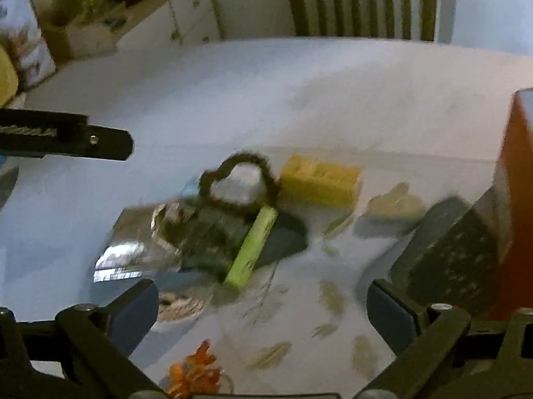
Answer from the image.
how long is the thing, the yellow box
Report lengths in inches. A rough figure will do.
It measures roughly 3in.
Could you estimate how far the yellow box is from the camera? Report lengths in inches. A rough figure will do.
14in, roughly.
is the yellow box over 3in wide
no
